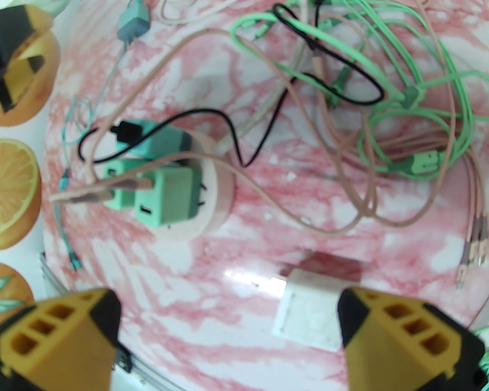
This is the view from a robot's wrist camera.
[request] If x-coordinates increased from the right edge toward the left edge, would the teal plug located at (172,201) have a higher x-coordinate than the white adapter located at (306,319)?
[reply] yes
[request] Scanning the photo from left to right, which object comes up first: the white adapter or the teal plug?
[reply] the teal plug
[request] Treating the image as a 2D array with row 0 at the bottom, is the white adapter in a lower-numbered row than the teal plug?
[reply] yes
